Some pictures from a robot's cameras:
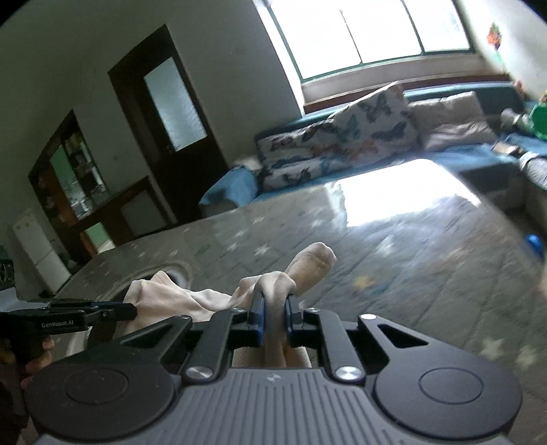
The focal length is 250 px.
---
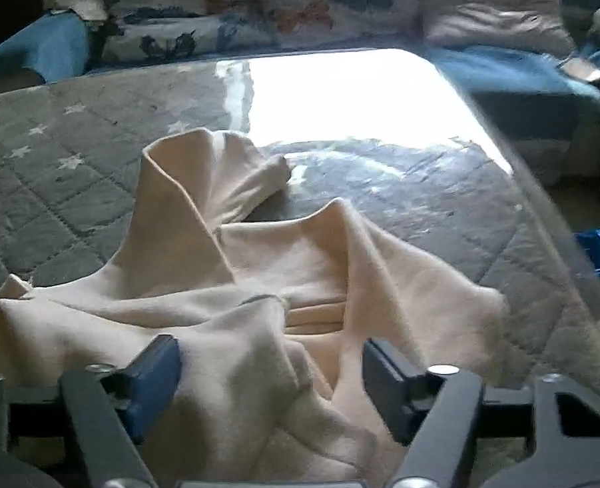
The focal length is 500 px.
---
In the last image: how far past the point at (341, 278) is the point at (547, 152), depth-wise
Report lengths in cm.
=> 110
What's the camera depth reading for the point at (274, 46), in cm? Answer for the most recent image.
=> 155
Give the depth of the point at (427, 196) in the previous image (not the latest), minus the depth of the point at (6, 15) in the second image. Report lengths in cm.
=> -155
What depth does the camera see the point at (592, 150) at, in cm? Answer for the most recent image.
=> 133
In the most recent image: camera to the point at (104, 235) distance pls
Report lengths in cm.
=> 31
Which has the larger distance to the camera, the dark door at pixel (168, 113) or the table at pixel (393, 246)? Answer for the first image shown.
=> dark door
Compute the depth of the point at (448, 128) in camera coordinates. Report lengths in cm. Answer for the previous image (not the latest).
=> 127
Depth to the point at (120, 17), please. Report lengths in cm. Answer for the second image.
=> 155
